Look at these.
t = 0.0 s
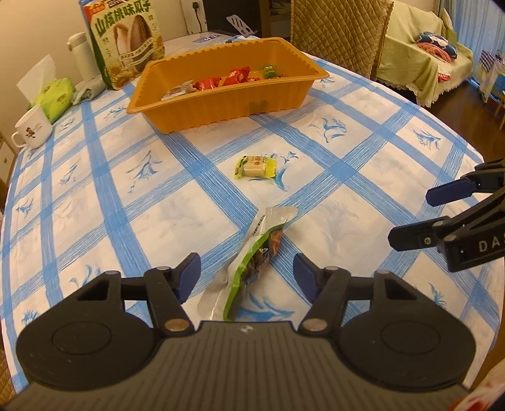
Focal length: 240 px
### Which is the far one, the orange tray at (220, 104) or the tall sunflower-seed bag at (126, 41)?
tall sunflower-seed bag

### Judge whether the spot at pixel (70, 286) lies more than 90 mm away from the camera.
Yes

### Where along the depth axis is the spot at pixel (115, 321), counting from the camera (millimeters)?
55

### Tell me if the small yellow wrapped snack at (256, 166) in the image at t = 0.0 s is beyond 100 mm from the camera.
Yes

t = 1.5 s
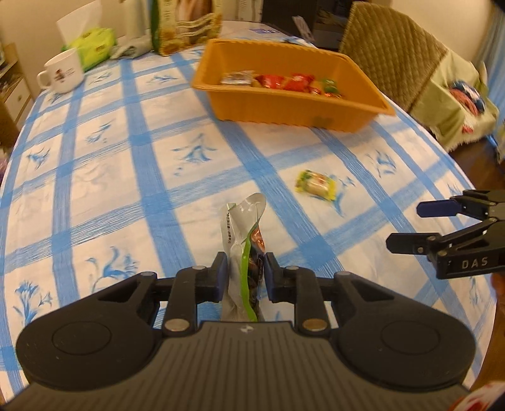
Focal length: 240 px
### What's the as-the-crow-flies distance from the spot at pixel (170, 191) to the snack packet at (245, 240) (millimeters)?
125

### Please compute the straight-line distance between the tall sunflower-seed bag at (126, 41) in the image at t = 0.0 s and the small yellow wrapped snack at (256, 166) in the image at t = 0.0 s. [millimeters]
484

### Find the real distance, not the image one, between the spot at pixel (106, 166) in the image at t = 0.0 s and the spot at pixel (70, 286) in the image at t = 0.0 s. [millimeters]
181

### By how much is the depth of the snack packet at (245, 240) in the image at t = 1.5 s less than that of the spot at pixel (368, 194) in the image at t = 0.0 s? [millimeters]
85

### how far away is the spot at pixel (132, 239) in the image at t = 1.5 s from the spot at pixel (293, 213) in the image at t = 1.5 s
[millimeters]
158

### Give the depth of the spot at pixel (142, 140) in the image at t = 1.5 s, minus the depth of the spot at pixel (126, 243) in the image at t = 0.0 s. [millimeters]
57

